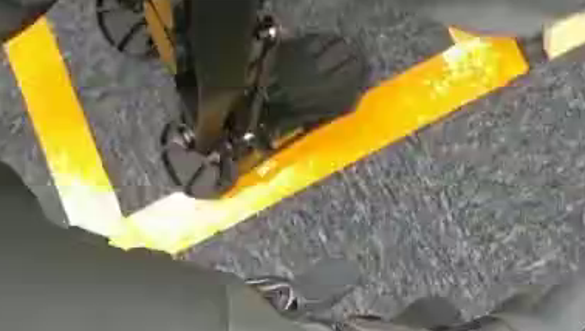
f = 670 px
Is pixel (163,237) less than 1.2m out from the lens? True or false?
True
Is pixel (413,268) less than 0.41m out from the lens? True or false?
False
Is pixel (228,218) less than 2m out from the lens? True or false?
True
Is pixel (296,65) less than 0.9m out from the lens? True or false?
True
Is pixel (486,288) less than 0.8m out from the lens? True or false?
True
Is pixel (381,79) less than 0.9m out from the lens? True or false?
True
